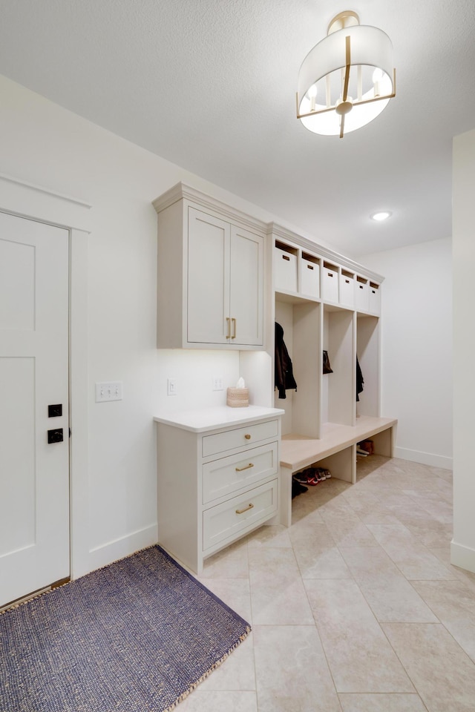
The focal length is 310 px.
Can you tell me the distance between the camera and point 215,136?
206 centimetres

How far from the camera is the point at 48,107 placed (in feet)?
5.78

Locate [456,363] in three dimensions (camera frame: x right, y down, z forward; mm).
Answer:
(1419, 46, 2016)

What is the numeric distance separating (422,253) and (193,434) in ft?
12.2

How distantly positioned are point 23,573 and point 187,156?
110 inches

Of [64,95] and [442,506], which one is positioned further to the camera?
[442,506]

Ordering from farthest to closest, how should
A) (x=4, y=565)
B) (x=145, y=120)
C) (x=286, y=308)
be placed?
(x=286, y=308) > (x=145, y=120) > (x=4, y=565)

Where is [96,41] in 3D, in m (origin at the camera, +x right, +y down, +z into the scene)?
(-0.65, -1.45, 1.44)

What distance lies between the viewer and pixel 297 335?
3287 mm

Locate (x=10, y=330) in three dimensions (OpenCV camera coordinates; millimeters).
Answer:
(-1169, -132, 1606)

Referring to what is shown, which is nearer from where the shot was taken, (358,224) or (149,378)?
(149,378)

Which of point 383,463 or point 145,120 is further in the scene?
point 383,463

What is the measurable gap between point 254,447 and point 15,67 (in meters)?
2.52

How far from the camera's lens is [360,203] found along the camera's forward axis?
2.93 m

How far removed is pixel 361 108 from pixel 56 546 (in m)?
2.82

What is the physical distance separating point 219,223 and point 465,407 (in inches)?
80.6

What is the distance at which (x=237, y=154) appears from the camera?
2236mm

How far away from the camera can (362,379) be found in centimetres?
429

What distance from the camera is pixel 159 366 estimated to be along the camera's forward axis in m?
2.23

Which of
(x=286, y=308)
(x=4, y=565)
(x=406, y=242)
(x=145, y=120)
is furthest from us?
(x=406, y=242)

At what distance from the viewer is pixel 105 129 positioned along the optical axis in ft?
6.50

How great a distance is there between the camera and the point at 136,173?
2.13 meters

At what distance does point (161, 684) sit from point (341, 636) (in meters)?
0.83
